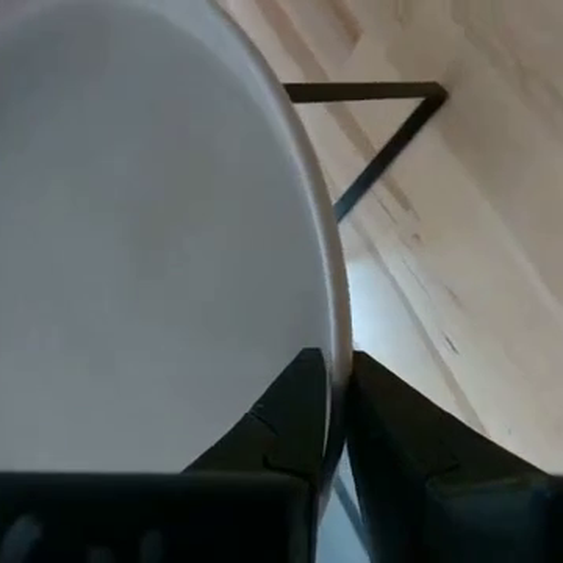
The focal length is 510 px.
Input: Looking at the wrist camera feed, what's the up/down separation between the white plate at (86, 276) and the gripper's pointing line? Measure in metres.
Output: About 0.009 m up.
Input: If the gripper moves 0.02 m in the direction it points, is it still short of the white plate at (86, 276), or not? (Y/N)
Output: Y
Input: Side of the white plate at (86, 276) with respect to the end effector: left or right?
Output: Left for the white plate at (86, 276).
